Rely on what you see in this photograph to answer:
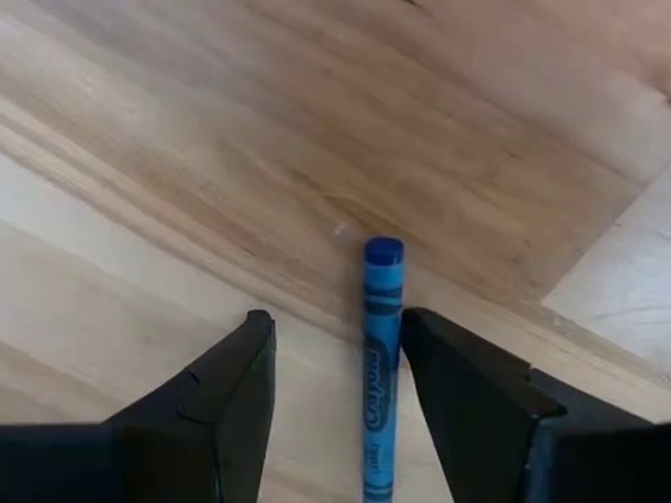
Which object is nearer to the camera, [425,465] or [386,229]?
[386,229]

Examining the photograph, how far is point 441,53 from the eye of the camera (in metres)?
0.08

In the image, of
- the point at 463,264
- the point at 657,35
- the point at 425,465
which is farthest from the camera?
the point at 425,465

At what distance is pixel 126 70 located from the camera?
0.08m

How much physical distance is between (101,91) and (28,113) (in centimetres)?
1.7

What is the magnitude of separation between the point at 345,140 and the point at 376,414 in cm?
6.6

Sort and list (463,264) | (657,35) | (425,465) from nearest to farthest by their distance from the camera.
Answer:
(657,35), (463,264), (425,465)

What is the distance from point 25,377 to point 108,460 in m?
0.11

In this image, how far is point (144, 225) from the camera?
0.10 metres

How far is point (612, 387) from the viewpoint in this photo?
0.369ft

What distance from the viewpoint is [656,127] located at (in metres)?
0.09

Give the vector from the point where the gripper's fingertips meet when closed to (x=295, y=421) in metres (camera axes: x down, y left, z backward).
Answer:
(0.027, 0.015, -0.012)

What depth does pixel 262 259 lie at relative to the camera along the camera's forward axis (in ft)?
0.33

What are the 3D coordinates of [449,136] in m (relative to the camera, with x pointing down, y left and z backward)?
(-0.022, -0.021, -0.087)

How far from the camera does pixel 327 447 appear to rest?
0.411 ft

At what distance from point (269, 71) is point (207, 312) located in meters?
0.06

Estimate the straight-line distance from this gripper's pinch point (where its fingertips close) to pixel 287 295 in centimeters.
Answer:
1.8

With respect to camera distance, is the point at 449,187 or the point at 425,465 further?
the point at 425,465

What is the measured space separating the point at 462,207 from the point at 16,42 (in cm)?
9.2

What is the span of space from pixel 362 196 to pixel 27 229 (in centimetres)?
7.6

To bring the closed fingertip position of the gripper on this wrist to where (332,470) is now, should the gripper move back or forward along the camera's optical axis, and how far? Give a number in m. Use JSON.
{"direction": "forward", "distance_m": 0.020}

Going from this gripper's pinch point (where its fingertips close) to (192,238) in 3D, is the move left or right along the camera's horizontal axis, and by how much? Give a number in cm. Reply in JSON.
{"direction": "left", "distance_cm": 3.5}

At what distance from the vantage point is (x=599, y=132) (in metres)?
0.09

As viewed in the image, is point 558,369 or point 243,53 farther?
point 558,369

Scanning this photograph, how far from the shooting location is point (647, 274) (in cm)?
9.9

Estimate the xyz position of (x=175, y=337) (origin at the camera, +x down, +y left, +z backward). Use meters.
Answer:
(0.021, 0.040, -0.110)

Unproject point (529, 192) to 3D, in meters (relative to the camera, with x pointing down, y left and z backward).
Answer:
(-0.012, -0.038, -0.092)
